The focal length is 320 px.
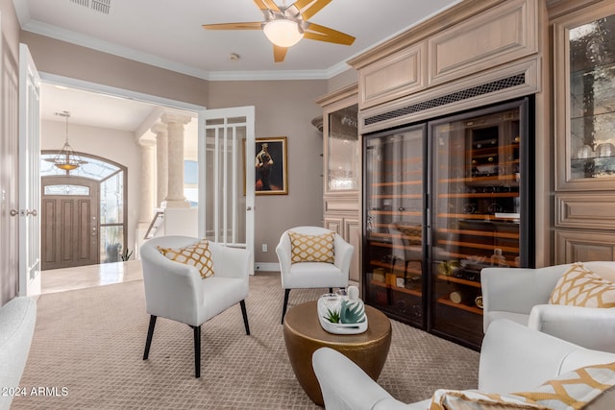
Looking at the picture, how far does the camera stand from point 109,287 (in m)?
3.87

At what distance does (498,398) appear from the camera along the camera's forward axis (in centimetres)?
54

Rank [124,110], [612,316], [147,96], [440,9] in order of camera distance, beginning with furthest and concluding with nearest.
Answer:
[124,110] > [147,96] > [440,9] > [612,316]

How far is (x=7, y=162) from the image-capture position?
8.76 feet

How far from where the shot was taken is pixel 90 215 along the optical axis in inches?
323

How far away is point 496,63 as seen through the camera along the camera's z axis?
2137mm

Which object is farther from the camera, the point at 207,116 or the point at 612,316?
the point at 207,116

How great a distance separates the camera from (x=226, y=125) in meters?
4.44

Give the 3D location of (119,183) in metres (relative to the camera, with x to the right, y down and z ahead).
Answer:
(-4.97, -0.56, 8.41)

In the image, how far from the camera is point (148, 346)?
2088 millimetres

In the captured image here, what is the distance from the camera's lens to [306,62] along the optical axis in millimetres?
4273

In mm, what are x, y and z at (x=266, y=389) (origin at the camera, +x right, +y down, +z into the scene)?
(-227, 1024, 1767)

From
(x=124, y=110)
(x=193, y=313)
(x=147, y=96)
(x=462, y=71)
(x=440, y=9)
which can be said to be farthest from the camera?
(x=124, y=110)

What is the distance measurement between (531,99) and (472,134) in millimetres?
460

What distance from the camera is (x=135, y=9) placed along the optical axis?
10.2 ft

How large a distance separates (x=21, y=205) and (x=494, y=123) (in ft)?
12.4

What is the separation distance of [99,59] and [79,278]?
285 centimetres

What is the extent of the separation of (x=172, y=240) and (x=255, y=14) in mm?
2369

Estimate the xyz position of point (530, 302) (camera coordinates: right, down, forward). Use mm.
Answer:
(1313, 576, 1870)

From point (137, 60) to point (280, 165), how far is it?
7.28ft

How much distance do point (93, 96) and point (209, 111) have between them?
2.88m

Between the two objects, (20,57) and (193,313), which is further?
(20,57)

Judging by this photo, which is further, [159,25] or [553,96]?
[159,25]
